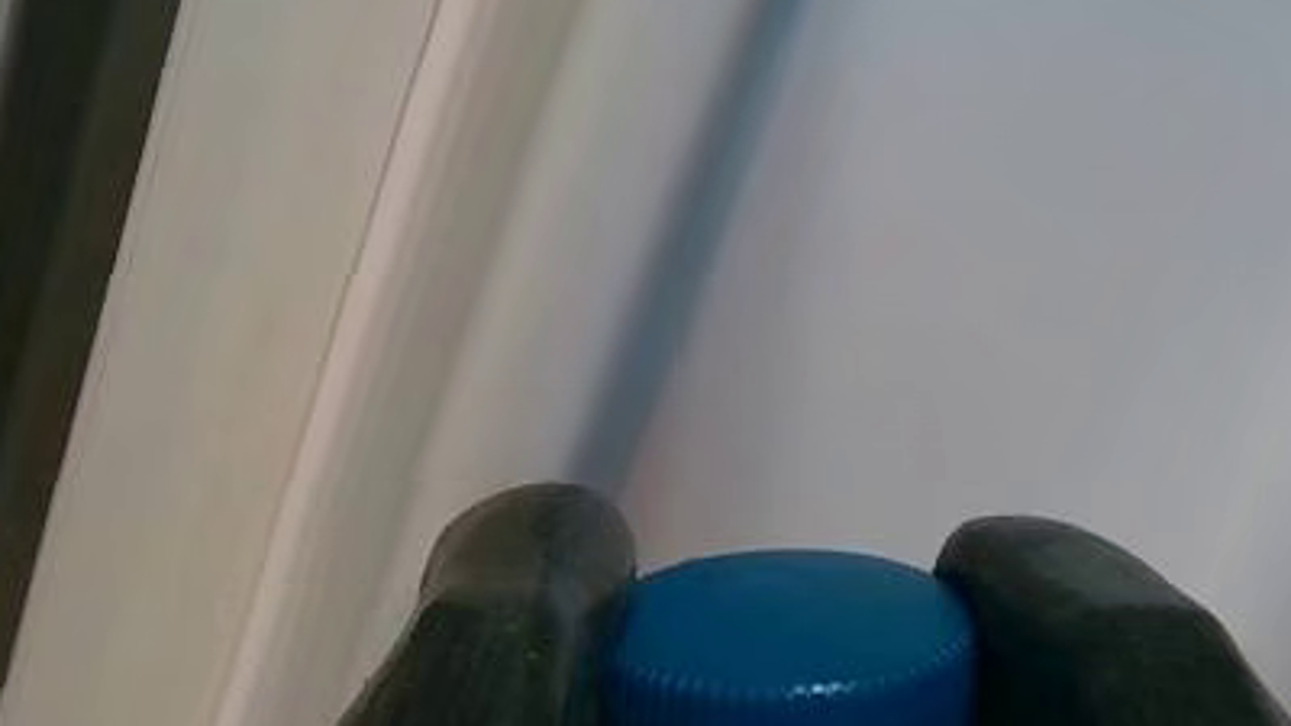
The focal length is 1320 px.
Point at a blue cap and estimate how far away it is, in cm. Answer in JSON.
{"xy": [792, 688], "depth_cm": 8.2}
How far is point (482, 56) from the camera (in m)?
0.132
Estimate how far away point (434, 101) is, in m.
0.135
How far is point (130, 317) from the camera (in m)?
0.155
